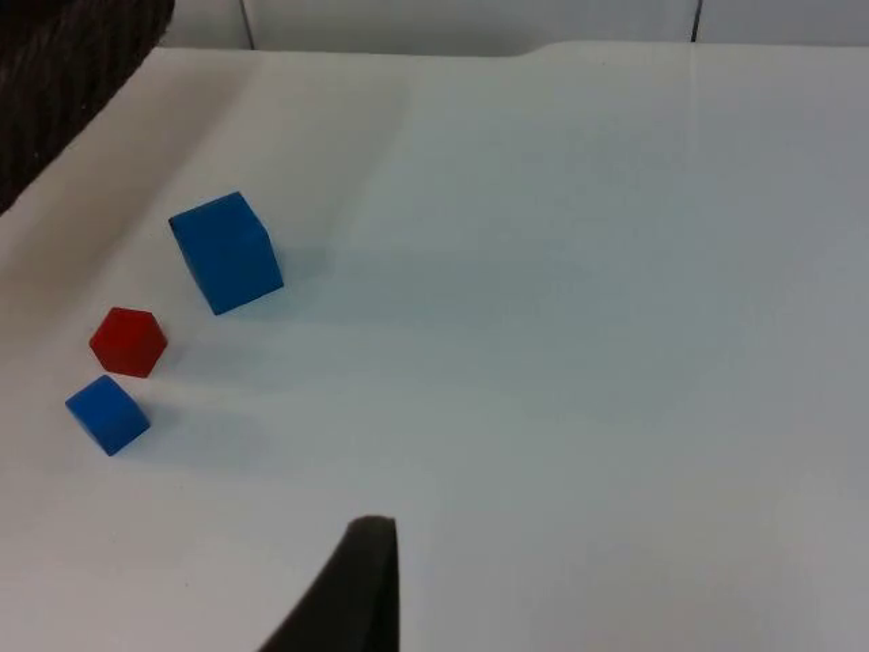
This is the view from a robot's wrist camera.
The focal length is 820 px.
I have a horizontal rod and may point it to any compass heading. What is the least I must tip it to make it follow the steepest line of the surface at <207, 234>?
about 0°

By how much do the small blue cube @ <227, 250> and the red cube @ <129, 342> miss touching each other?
about 3.2 centimeters

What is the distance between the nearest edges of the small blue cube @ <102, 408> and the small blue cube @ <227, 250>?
about 8.0 centimeters

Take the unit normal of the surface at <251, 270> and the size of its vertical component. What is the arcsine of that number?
about 1°

